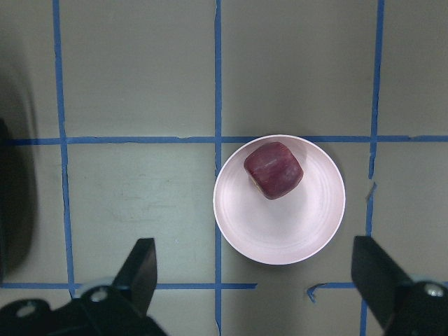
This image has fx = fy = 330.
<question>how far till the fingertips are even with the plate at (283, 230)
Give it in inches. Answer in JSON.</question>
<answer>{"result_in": 13.3}</answer>
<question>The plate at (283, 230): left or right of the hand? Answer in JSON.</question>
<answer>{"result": "right"}</answer>
